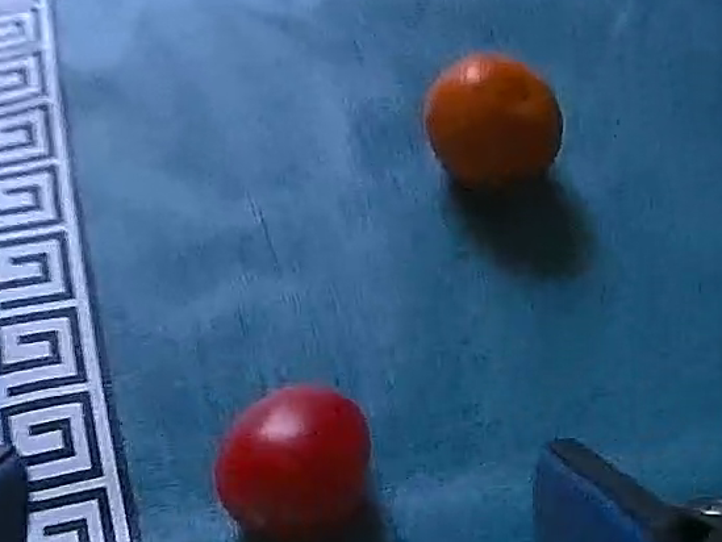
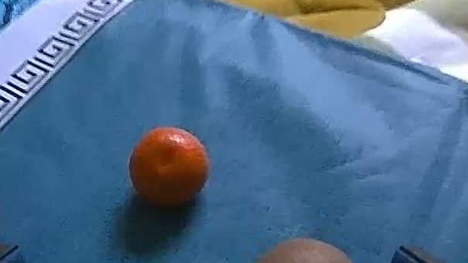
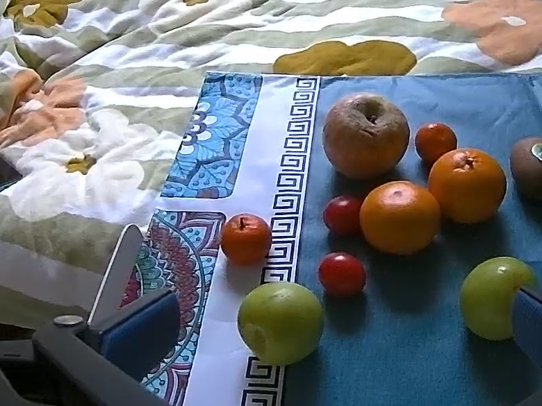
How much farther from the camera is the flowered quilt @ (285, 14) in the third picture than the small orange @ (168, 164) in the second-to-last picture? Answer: 83.3 centimeters.
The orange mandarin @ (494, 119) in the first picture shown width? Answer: ~3.5 centimeters.
